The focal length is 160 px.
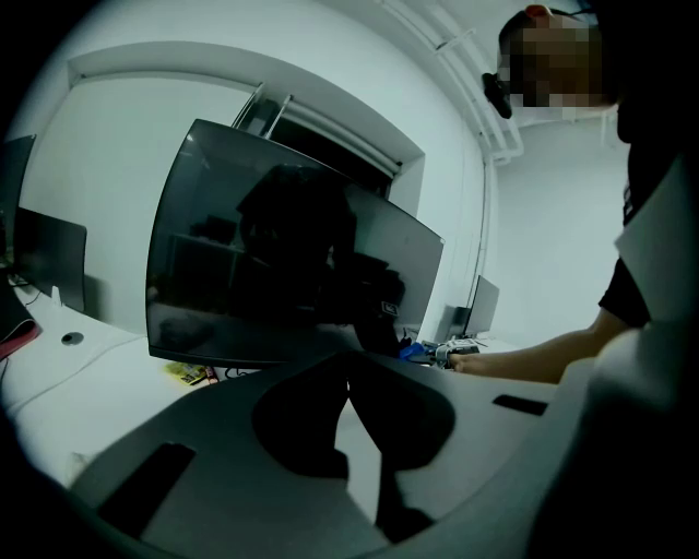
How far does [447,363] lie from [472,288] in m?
1.386

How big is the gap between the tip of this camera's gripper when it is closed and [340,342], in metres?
0.218

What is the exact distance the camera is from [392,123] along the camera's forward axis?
0.588 meters

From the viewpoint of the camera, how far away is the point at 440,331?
1065 mm

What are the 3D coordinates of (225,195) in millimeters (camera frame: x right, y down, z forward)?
(-163, -105, 178)

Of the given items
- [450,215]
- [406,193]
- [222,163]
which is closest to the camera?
[222,163]

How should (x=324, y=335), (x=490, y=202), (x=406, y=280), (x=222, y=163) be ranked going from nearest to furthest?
(x=222, y=163), (x=324, y=335), (x=406, y=280), (x=490, y=202)

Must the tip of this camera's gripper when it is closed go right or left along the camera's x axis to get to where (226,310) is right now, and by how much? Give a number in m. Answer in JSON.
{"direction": "left", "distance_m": 0.181}

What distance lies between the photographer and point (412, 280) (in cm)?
39.3

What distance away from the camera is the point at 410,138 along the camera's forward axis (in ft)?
2.134

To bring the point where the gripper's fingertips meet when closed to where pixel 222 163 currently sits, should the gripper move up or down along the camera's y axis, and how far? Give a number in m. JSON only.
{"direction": "up", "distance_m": 0.205}

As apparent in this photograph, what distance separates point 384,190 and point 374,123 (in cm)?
38.4

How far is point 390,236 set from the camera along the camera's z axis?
33.3 centimetres

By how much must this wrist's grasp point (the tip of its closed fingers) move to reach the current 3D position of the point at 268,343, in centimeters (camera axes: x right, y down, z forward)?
(-13.6, 5.9, 12.9)

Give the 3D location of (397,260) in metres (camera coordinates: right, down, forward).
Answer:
(0.109, -0.031, 0.354)

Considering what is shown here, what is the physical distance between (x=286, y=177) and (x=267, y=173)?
0.096 feet

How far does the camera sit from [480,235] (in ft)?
4.244

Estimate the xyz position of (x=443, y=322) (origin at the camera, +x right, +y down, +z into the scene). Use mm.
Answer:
(701, 353, 1072)

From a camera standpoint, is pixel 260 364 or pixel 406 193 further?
pixel 406 193

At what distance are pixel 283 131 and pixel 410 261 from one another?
82.9 centimetres

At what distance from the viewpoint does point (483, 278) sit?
817 millimetres

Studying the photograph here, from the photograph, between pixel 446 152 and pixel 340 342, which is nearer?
pixel 340 342

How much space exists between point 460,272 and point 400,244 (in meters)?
1.058

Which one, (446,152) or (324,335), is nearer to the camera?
(324,335)

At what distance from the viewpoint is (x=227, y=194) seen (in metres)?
0.180

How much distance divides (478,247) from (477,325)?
819 mm

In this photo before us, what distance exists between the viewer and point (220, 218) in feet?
0.593
